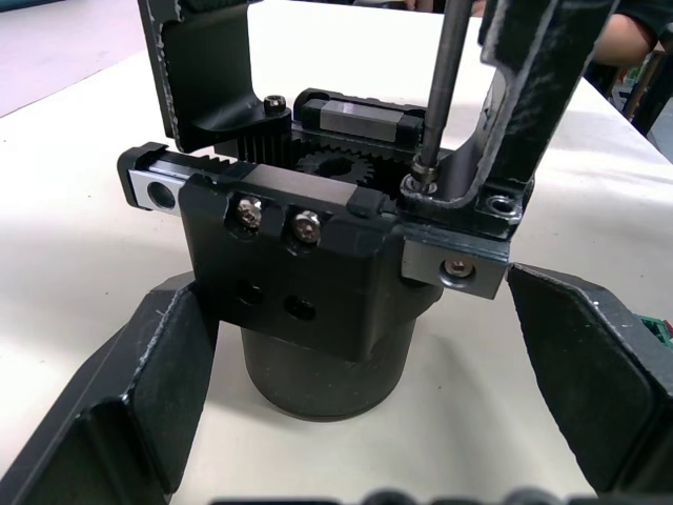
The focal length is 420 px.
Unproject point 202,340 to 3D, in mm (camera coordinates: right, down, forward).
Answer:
(-27, 17, 83)

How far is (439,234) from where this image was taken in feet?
0.228

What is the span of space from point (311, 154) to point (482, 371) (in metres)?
0.077

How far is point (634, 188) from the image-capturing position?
202 millimetres

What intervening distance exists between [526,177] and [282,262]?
0.136 ft

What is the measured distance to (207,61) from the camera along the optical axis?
0.081m

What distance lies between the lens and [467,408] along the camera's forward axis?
0.109 meters

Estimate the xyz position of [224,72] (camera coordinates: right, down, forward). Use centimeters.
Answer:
(-2.4, -3.9, 8.7)

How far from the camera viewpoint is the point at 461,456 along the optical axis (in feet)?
0.326

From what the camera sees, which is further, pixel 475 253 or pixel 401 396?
pixel 401 396

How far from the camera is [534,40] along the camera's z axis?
0.178 feet

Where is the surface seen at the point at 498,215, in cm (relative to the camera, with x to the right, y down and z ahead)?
(2.6, -0.6, 6.6)

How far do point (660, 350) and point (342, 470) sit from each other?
7.0cm

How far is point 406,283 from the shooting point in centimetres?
7.7

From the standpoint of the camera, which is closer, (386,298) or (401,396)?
(386,298)

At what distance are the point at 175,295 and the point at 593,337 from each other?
2.90 inches

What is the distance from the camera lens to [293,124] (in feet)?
0.344

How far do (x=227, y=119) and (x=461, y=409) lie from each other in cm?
9.3

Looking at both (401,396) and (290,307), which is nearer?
(290,307)

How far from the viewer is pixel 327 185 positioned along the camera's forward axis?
7.3cm
